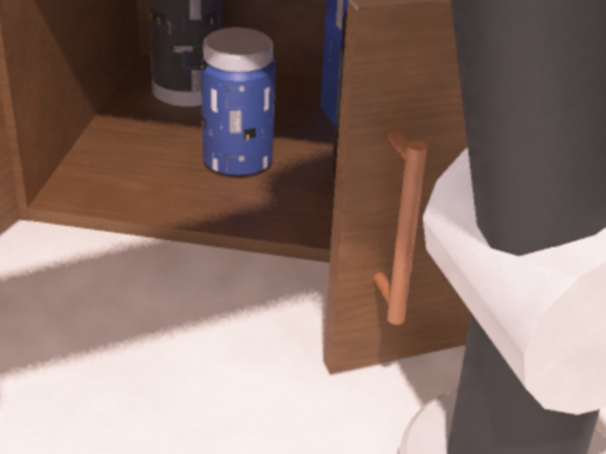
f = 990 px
More than 900 mm between the camera and the spot at pixel x=578, y=446? (Y/N) N
The jar located at x=238, y=101 is it farther from camera than the spot at pixel x=497, y=197? (Y/N) Y
What is the distance between the camera and the spot at pixel x=9, y=104? 744 mm
